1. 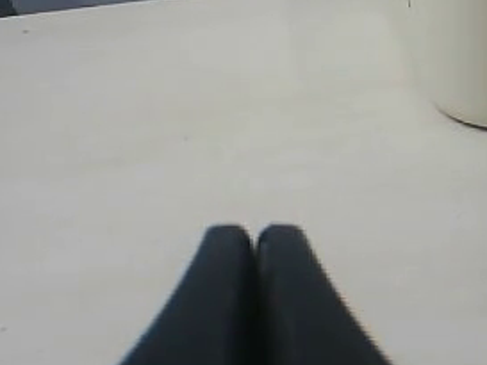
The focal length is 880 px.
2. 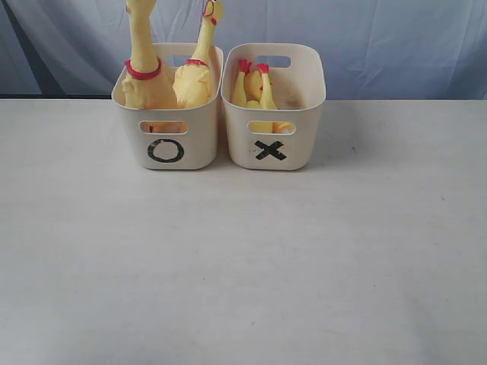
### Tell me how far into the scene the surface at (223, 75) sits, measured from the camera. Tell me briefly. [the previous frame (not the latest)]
The camera sees the surface at (223, 75) at a depth of 57.8 cm.

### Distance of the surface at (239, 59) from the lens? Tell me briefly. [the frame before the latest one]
Looking through the camera, the surface at (239, 59) is about 59.5 cm away.

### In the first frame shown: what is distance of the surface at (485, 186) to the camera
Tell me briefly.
The surface at (485, 186) sits 45.2 cm from the camera.

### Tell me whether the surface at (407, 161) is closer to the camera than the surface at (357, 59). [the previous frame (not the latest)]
Yes

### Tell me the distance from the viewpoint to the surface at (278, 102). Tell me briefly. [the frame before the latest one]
Measured from the camera, the surface at (278, 102) is 54.2 cm away.

